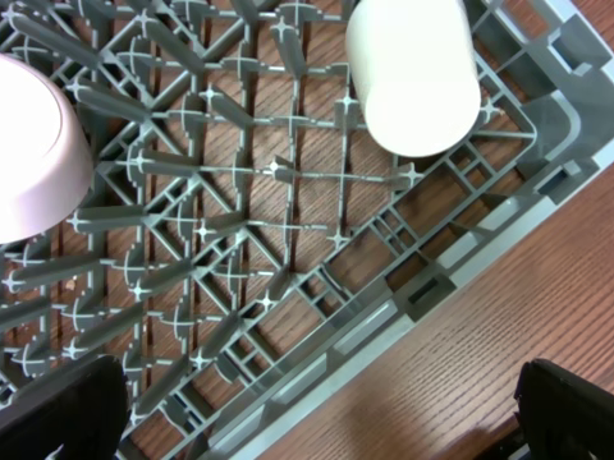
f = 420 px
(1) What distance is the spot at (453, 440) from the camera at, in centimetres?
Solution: 31.6
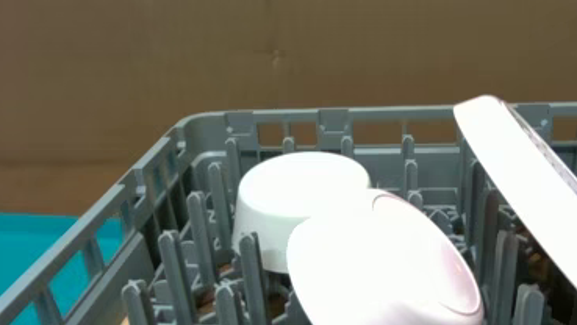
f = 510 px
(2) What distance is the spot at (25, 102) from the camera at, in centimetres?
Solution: 68.6
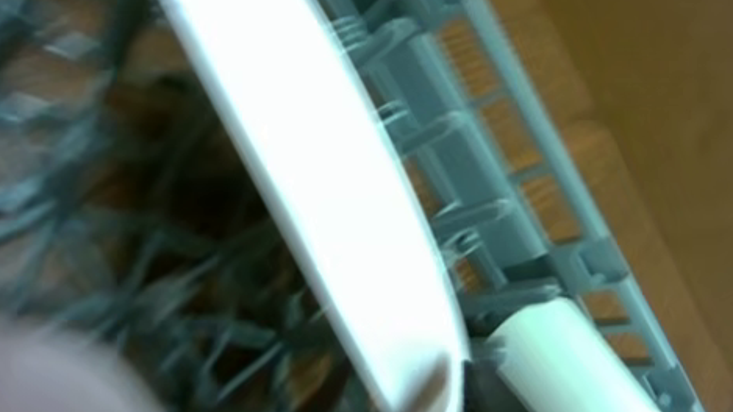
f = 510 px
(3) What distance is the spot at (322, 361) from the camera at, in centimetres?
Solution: 26.6
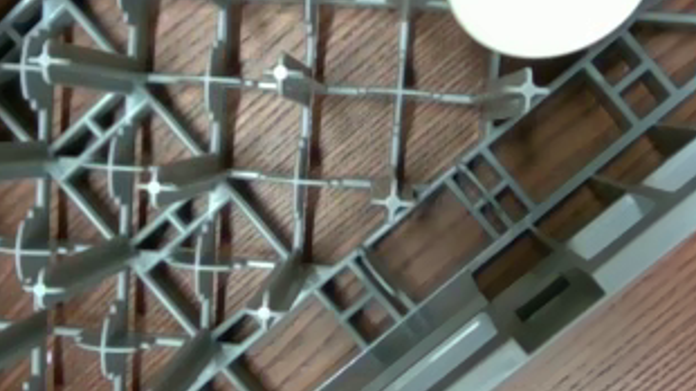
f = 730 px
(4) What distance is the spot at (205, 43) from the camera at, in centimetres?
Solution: 31.2
